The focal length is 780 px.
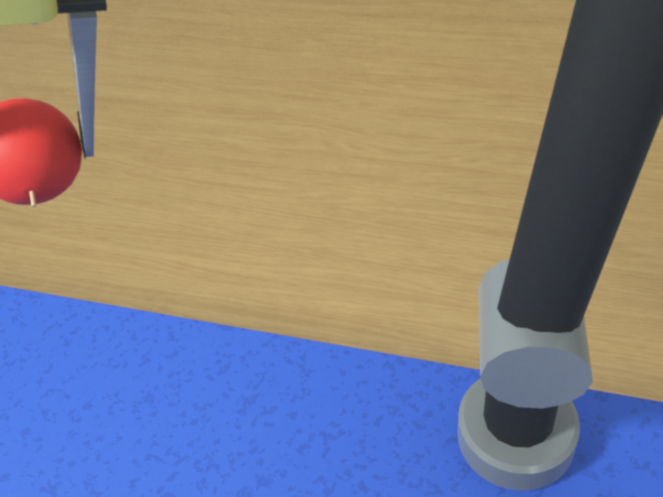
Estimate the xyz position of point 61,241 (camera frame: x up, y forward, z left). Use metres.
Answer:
(0.018, 1.980, 0.687)

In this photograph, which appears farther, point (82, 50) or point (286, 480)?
point (286, 480)

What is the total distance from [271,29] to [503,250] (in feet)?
4.033

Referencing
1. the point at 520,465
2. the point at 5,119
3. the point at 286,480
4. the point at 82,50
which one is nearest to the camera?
the point at 82,50

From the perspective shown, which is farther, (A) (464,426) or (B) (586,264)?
(A) (464,426)

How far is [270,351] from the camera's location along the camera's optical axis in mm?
722

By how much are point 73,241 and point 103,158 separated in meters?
0.326

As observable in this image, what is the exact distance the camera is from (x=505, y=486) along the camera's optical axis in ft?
1.984

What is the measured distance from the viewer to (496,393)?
526 mm

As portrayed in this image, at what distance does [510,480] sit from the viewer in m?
0.595

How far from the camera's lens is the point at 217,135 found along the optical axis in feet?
7.304

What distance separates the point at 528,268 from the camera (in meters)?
0.462

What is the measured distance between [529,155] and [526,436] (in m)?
1.560

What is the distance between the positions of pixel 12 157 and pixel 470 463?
0.407 meters

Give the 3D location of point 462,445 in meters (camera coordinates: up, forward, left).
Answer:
(-0.158, 0.622, -0.104)

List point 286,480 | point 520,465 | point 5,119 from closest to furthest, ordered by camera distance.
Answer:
1. point 5,119
2. point 520,465
3. point 286,480

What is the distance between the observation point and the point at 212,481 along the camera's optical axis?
0.637 meters

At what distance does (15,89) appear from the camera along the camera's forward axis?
2489 mm

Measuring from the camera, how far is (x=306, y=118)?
2.243 m

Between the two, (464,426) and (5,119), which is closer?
(5,119)

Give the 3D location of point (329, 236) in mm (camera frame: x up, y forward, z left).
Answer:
(29, 1907, 5)

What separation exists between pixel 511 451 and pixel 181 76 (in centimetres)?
207.7

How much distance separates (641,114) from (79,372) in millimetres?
553
